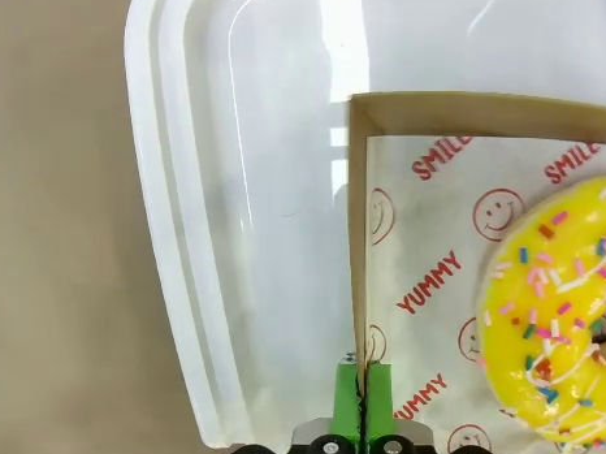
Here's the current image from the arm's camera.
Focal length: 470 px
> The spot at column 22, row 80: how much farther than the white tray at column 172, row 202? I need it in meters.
0.029 metres
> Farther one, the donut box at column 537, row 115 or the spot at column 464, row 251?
the spot at column 464, row 251
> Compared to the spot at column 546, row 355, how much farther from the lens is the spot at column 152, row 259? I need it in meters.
0.060 metres
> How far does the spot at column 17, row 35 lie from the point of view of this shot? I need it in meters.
0.164 metres
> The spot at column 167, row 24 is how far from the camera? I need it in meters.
0.129 metres
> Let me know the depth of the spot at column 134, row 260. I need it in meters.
0.177 metres
